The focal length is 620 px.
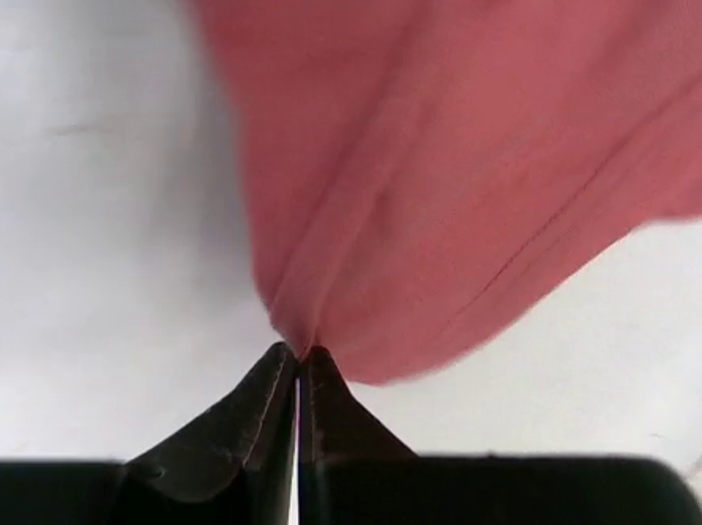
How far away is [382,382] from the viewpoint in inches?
8.09

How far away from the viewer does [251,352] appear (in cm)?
18.4

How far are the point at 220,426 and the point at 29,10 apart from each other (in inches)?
3.64

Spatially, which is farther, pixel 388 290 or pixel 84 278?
pixel 388 290

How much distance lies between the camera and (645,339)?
0.227 meters

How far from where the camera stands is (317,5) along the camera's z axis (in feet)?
0.448

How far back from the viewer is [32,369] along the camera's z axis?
6.59 inches

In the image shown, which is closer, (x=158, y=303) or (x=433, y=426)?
(x=158, y=303)

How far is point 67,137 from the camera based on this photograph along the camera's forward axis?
13.6cm

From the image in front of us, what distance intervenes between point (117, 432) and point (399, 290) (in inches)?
3.88

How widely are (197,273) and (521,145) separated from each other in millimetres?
95

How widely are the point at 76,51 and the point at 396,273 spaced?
3.97 inches

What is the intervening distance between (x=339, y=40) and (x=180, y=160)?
0.046 metres

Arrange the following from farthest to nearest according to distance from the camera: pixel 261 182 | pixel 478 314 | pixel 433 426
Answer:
pixel 433 426
pixel 478 314
pixel 261 182

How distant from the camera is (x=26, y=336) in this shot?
0.529ft

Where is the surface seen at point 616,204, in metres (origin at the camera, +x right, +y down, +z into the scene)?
(0.080, -0.018, 0.190)

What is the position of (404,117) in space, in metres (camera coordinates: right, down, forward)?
(0.013, -0.036, 0.157)

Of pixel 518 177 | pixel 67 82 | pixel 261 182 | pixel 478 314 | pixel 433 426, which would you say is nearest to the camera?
pixel 67 82

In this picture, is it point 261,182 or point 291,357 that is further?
point 261,182

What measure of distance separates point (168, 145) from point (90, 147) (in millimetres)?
17

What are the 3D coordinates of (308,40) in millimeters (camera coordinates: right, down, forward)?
(-10, -50, 140)

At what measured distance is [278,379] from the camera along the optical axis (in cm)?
11.4

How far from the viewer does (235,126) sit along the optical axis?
0.145 m
